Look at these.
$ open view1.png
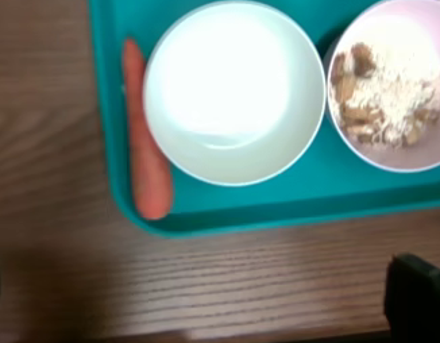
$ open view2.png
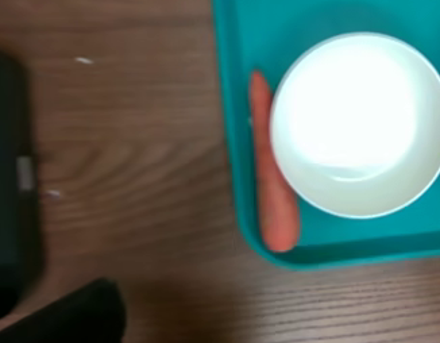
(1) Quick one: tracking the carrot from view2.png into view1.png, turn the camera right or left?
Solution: left
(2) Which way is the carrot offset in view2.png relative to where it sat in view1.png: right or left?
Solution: right
